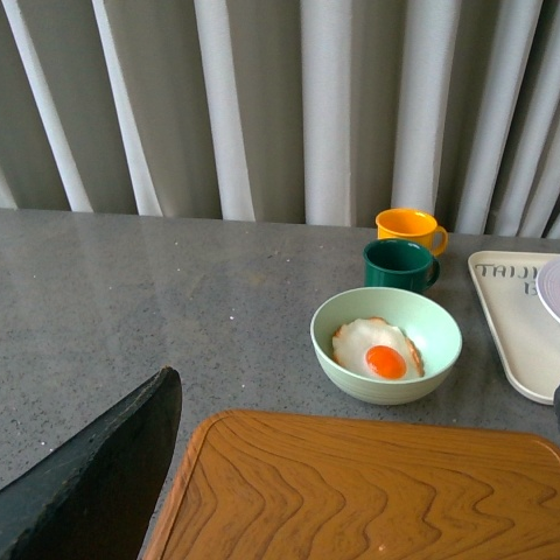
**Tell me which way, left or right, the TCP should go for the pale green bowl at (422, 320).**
right

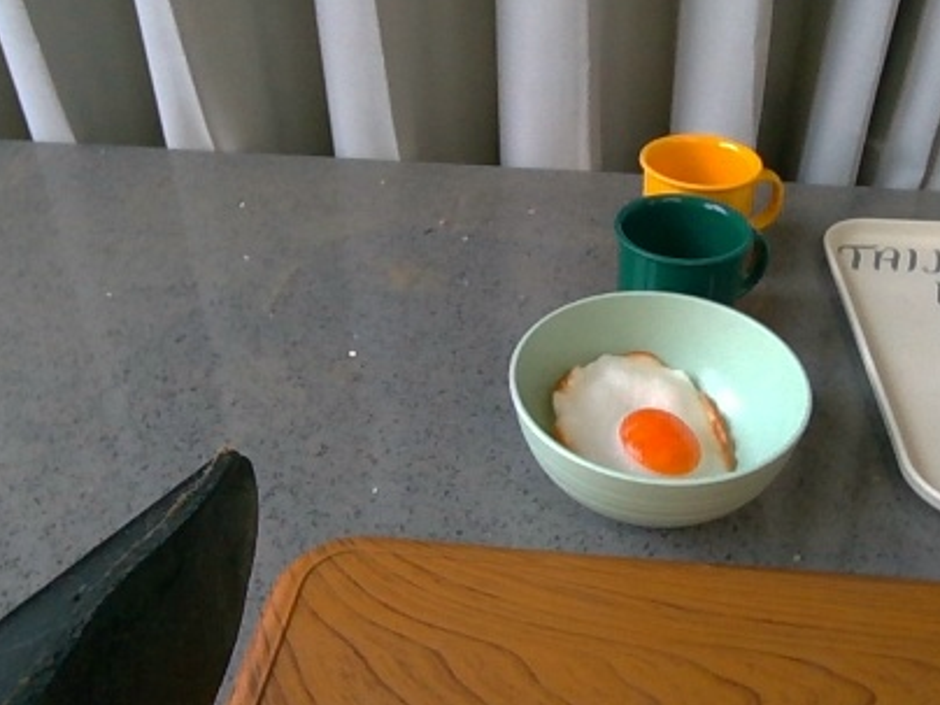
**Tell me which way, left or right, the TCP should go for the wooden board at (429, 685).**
left

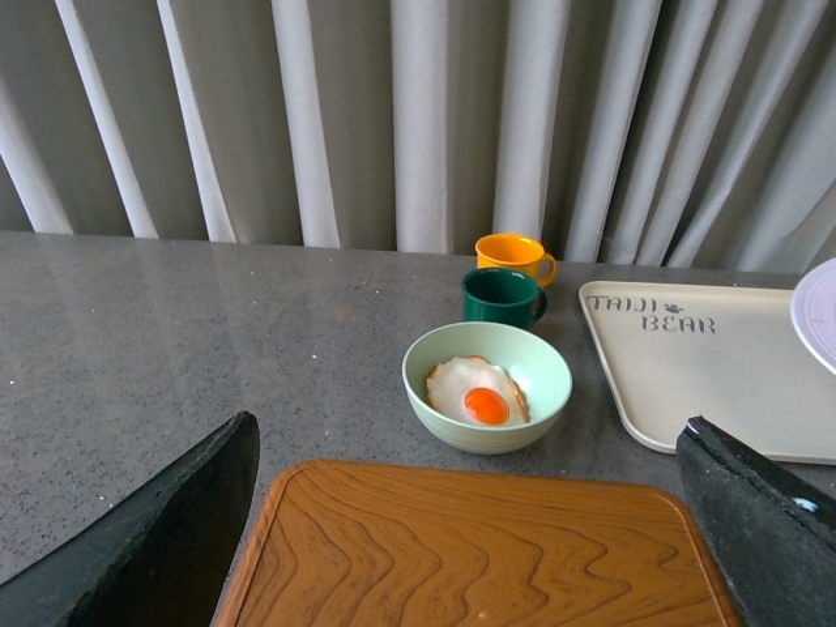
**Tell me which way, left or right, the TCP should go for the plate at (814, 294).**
right

